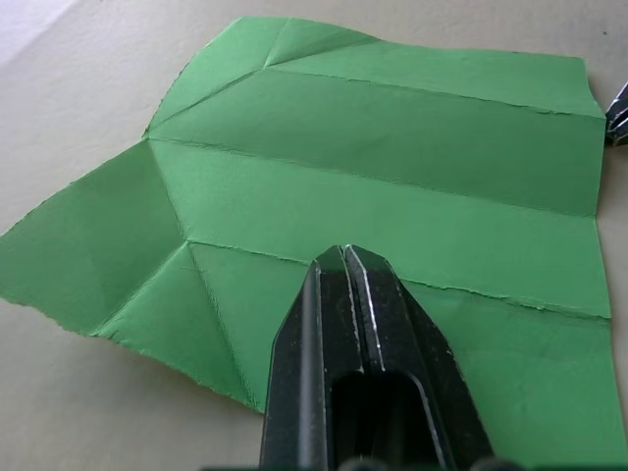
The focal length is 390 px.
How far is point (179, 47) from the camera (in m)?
0.17
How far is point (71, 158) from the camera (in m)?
0.14
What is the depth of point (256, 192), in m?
0.12
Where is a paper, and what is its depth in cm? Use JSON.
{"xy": [301, 137], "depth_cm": 13.1}
